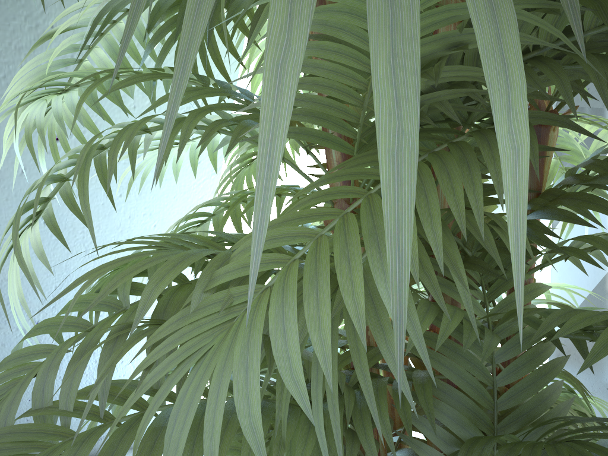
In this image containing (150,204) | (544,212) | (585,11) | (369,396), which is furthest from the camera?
(150,204)

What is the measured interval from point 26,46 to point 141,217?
53 cm

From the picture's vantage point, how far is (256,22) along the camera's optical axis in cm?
54

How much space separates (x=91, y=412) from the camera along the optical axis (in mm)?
350

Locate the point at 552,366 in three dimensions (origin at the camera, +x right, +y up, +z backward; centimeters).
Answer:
(21, -12, -45)

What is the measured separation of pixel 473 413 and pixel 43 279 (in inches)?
53.9

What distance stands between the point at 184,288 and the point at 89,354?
0.08 meters

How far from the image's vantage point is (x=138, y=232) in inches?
58.7

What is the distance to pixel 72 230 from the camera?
1.40 metres

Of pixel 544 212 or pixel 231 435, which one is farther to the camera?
pixel 544 212

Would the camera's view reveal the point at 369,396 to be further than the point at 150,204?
No

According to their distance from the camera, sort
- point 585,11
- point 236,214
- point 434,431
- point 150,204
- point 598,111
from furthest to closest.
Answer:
point 598,111 > point 150,204 > point 236,214 > point 434,431 > point 585,11

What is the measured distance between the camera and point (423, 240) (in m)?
0.51

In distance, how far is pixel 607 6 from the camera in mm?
260

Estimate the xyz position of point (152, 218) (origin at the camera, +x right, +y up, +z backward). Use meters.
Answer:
(-0.42, 0.03, -1.47)

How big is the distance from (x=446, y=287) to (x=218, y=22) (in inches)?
16.7

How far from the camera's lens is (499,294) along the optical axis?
0.47m

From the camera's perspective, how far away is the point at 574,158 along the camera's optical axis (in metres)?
0.75

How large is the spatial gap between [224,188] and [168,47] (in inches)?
8.0

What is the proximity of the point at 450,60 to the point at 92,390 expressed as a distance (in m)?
0.31

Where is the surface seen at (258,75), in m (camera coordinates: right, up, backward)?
(-0.07, 0.25, -0.85)

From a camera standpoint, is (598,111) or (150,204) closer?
(150,204)

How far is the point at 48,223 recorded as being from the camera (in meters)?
0.50
